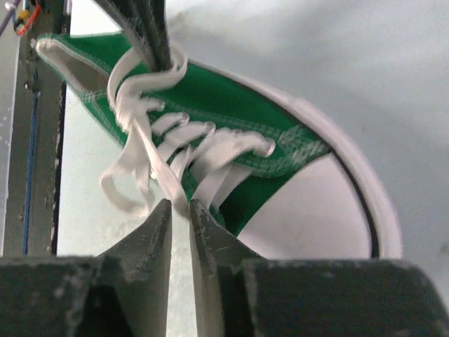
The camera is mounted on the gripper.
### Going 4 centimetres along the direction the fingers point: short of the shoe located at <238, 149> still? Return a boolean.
false

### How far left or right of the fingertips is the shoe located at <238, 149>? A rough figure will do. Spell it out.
three centimetres to the right

